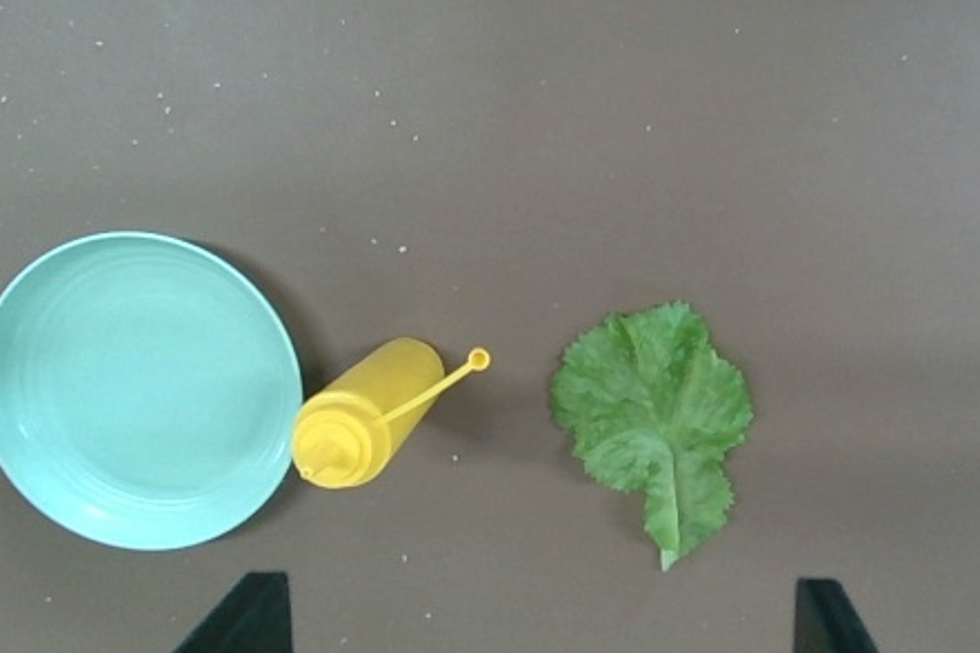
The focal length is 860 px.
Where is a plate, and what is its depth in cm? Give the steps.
Location: (136, 369)
Edge pixels: (108, 542), (165, 236)
Apparent span = √((165 - 108)² + (542 - 236)²) = 311 px
True span ≈ 19.7 cm
Depth = focal length × true span / apparent span = 860 × 19.7 / 311 = 54.5 cm
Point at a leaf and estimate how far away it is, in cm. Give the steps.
Location: (654, 409)
Edge pixels: (595, 328), (727, 509)
Apparent span = √((727 - 595)² + (509 - 328)²) = 224 px
True span ≈ 14.4 cm
Depth = focal length × true span / apparent span = 860 × 14.4 / 224 = 55.3 cm
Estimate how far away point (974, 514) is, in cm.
55.7
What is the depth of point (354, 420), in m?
0.393
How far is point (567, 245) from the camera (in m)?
0.533
